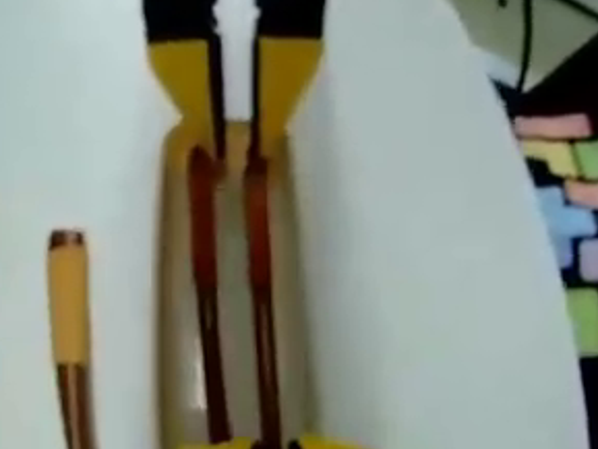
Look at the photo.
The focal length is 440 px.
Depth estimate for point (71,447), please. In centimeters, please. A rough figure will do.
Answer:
12 cm
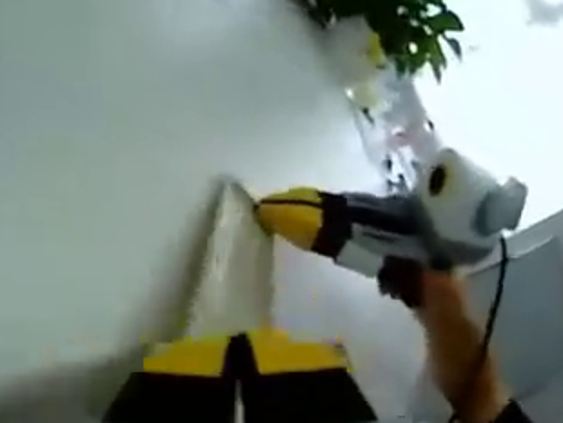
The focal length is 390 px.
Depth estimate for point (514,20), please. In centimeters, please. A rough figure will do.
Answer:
211 cm
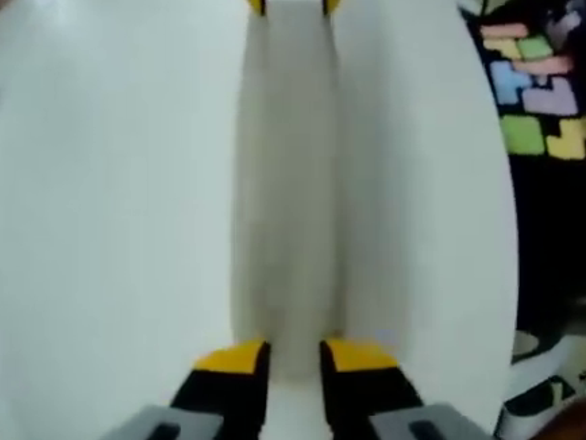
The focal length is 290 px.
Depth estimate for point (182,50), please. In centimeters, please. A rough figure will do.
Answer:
18 cm
